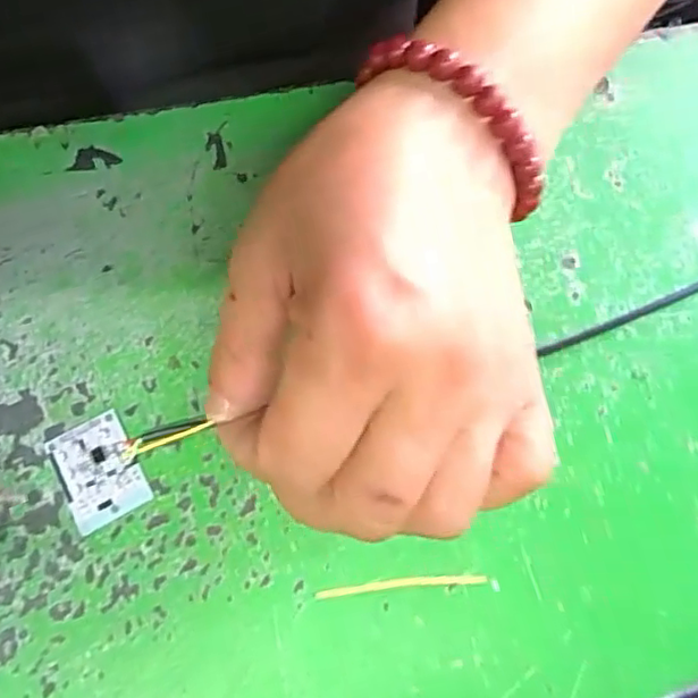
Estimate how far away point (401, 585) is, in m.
0.21
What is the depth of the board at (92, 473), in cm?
21.9
